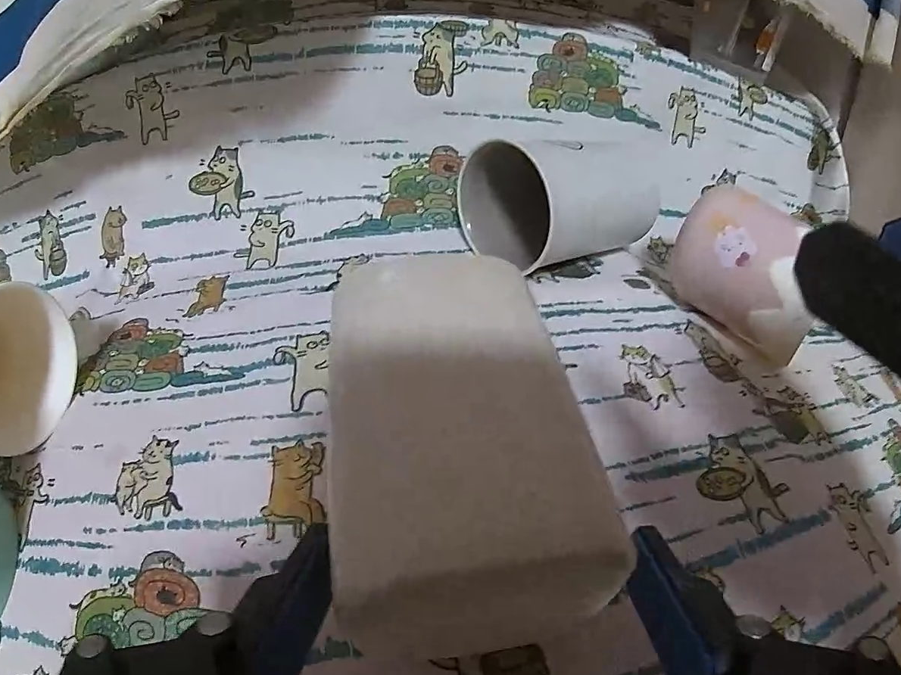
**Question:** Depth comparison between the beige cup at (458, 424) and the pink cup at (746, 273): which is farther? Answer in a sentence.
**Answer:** Between the beige cup at (458, 424) and the pink cup at (746, 273), the more distant from the lens is the pink cup.

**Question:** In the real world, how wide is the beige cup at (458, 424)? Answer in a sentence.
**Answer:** A grasp on the beige cup at (458, 424) requires a jaw opening of about 2.3 in.

